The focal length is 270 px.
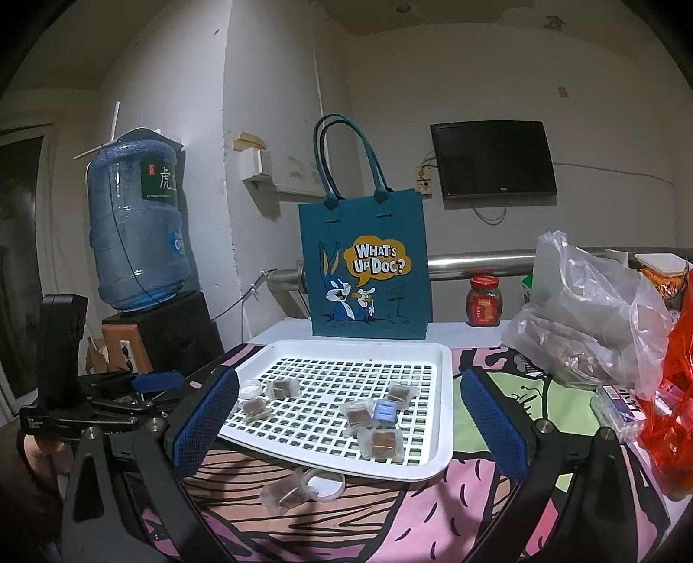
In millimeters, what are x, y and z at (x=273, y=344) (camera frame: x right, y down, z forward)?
(-141, 101, 481)

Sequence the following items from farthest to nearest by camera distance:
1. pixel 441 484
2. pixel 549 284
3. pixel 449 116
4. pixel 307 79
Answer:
pixel 449 116, pixel 307 79, pixel 549 284, pixel 441 484

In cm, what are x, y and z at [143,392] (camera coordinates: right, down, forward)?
(-21.0, 10.5, 19.8)

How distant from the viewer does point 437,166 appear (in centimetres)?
145.3

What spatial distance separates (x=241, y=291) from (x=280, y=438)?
448mm

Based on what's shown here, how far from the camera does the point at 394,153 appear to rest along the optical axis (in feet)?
5.02

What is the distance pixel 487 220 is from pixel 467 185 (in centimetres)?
24.9

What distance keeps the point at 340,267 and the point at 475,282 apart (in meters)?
0.29

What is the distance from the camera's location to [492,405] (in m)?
0.08

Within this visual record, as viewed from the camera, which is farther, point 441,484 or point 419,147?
point 419,147

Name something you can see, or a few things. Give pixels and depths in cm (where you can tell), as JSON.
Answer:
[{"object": "red-lidded jar", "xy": [483, 301], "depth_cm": 50.3}, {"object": "teal tote bag", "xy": [368, 268], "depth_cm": 55.2}, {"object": "small box", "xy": [619, 405]}, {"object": "clear ring", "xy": [326, 486]}, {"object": "white slotted tray", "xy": [446, 389], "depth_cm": 28.3}, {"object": "clear plastic bag", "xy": [593, 312]}]

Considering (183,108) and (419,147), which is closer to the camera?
(183,108)

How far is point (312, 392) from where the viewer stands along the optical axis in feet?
1.17

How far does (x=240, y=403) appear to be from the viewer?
0.32 metres

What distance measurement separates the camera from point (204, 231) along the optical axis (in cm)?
62.3

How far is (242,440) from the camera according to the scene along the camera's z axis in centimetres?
22.7

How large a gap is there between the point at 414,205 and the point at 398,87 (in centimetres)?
151.2

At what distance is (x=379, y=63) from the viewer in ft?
4.48
